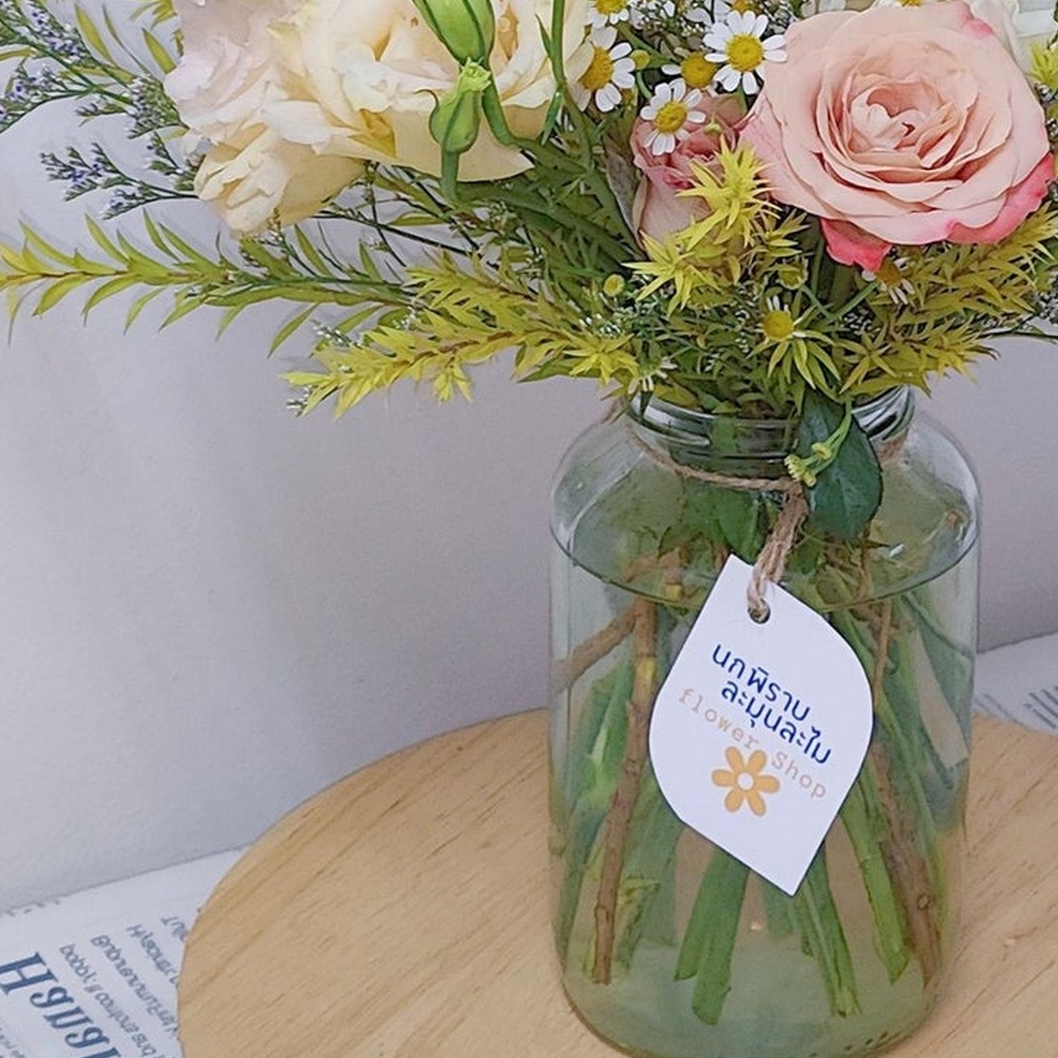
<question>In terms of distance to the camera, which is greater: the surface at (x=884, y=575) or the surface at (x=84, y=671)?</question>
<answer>The surface at (x=84, y=671), it's more distant.</answer>
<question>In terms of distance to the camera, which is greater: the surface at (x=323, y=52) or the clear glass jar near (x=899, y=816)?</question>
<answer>The clear glass jar near (x=899, y=816), it's more distant.</answer>
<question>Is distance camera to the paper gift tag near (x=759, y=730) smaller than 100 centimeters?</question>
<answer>Yes</answer>
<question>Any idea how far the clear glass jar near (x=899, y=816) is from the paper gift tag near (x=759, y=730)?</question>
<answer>Somewhere around 6.5 centimeters.</answer>
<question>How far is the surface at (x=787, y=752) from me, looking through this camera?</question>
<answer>Roughly 86.0 centimeters.</answer>
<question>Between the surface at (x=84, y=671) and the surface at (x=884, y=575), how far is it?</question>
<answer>Close to 27.4 centimeters.</answer>
